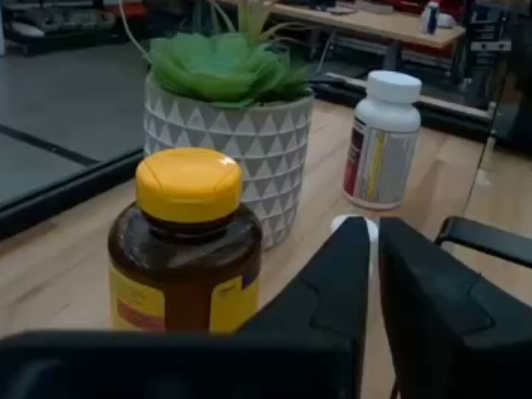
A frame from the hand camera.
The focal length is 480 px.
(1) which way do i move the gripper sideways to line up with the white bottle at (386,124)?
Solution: right
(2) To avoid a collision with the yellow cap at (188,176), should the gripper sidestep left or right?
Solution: right
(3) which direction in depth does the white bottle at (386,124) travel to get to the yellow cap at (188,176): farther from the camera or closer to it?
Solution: closer
